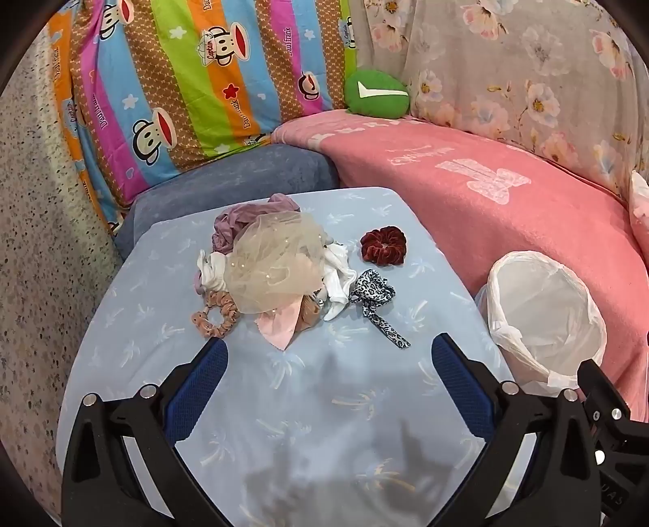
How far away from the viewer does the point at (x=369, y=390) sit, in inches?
About 9.2 in
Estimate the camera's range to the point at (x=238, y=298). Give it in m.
About 0.273 m
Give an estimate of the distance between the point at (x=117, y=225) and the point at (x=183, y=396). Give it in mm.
About 1138 mm
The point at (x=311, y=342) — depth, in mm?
About 282 mm
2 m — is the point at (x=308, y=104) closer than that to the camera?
Yes
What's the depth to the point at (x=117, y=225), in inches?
About 30.4 in
